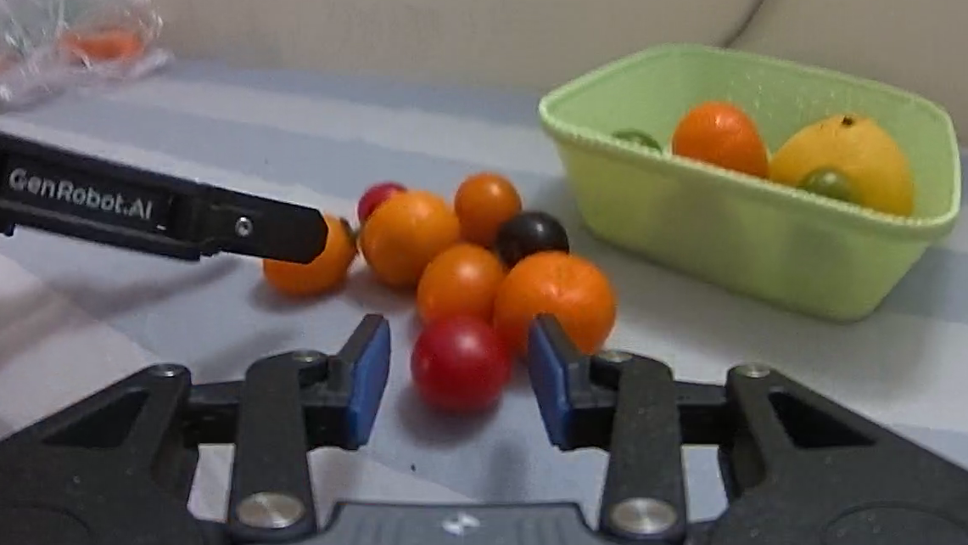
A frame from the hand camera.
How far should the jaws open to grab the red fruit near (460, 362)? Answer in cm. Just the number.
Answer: 3.0
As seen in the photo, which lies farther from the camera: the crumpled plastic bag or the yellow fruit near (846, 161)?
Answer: crumpled plastic bag
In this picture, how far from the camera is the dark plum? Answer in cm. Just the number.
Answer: 22.8
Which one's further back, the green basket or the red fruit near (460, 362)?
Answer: green basket
